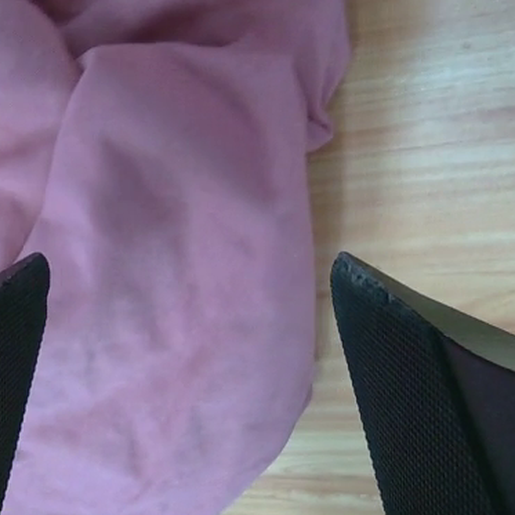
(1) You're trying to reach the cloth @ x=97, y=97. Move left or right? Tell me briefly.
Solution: With respect to the fingers, the cloth @ x=97, y=97 is located on the left.
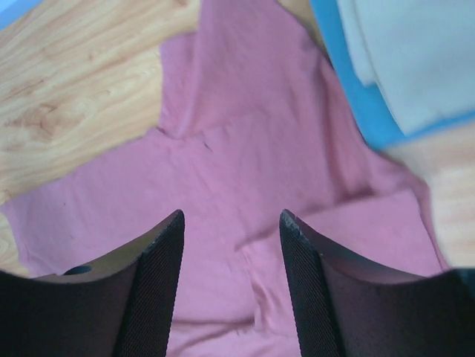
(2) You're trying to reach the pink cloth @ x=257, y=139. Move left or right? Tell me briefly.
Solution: With respect to the fingers, the pink cloth @ x=257, y=139 is located on the right.
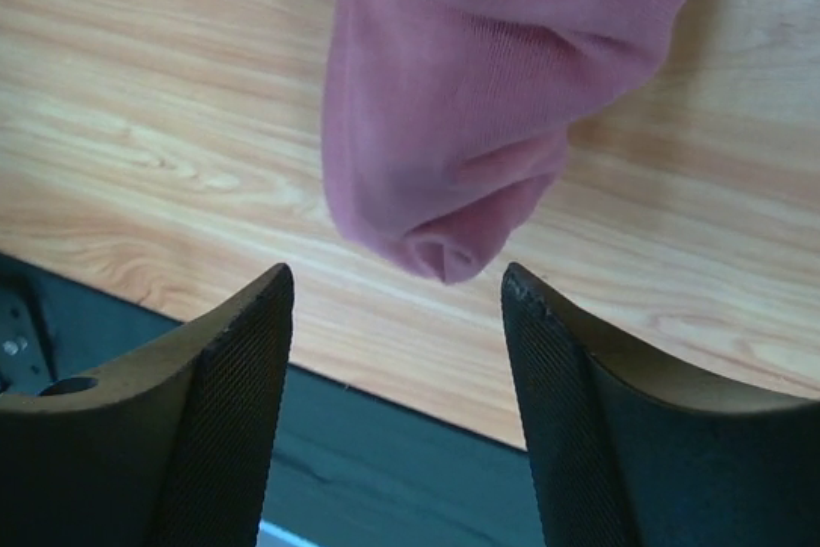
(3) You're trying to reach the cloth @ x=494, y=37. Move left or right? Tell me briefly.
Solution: With respect to the fingers, the cloth @ x=494, y=37 is located on the right.
